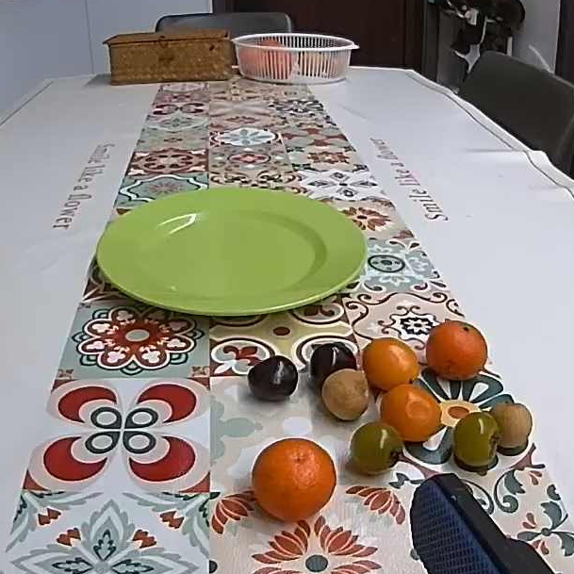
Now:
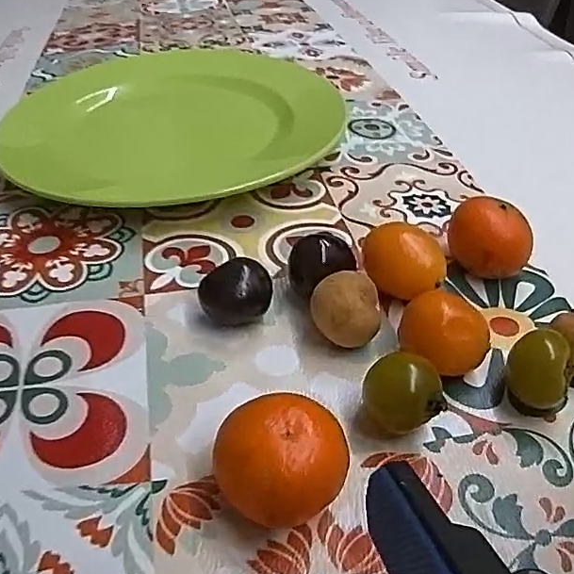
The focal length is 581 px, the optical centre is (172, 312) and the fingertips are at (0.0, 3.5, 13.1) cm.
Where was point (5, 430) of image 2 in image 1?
[111, 455]
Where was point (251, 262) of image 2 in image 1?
[285, 359]
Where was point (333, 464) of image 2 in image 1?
[325, 484]
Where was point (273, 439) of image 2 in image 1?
[289, 462]
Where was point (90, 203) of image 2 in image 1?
[171, 308]
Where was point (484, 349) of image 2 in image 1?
[438, 425]
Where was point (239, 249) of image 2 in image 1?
[278, 350]
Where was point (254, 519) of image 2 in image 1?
[274, 515]
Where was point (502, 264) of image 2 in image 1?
[461, 370]
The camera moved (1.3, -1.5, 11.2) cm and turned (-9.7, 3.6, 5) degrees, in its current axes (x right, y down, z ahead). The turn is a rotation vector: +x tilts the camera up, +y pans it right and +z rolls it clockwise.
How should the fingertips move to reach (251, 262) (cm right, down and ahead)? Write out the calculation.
Same point in image 1: (285, 359)
Lens distortion: too large to triangulate
Estimated depth ≈ 23.0 cm
Right of the camera = (x − centre x) × depth / focal length = (251 − 172) × 23.0 / 581 = 3.1 cm
Down from the camera = (y − centre y) × depth / focal length = (262 − 312) × 23.0 / 581 = -2.0 cm
Offset = (right, down, depth) − fingertips = (3.1, -2.0, 23.0) − (0.0, 3.5, 13.1) = (3.1, -5.5, 9.9) cm
Would closing now pinch that exact spot? no
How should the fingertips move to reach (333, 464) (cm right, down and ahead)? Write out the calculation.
Same point in image 1: (325, 484)
Lens distortion: large, but it mostly cancels out here
Without the rotation = (325, 484) rotated by (9.7, -3.6, -5) degrees = (292, 368)
Shift in y = 368 − 464 = -96 px
Pixels from centre = 368 − 312 = 56 px
Depth = (focal length × move down − pixels from centre × move ahead) / shift = (581 × (-1.5) − 56 × 11.2) / (-96) = (-871.5 − 627.2) / (-96) = -1498.7 / (-96) = 15.6 cm
Right of the camera ≈ 4.5 cm
Down from the camera ≈ 4.3 cm
Offset = (right, down, depth) − fingertips = (4.5, 4.3, 15.6) − (0.0, 3.5, 13.1) = (4.5, 0.8, 2.5) cm
Would closing now pinch that exact spot? no
